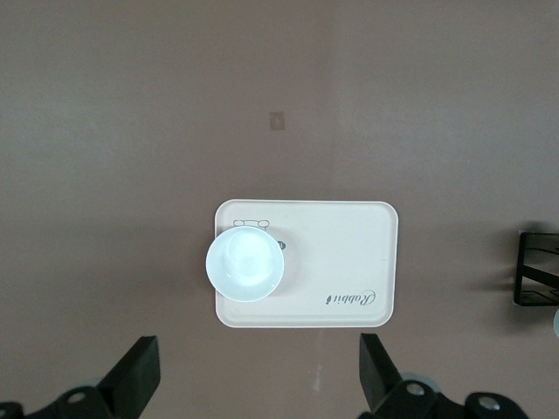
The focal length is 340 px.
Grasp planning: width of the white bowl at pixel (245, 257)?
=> 11.8 centimetres
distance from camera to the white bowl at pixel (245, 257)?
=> 55.7 centimetres
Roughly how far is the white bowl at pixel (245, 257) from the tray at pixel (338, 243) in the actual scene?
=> 15.8 centimetres
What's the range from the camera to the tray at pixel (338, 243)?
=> 57.6 centimetres
